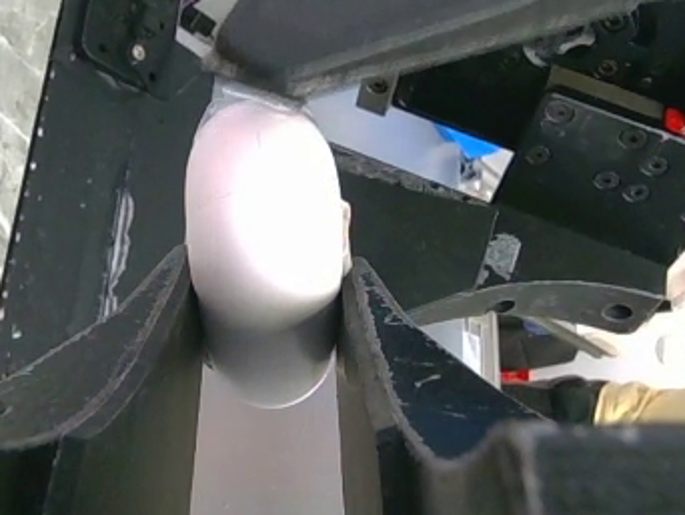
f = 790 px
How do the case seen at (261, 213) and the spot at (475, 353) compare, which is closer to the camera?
The case seen at (261, 213)

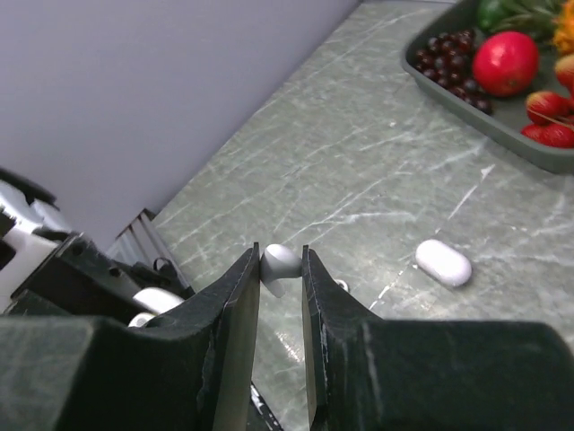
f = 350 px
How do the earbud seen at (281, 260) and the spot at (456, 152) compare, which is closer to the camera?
The earbud seen at (281, 260)

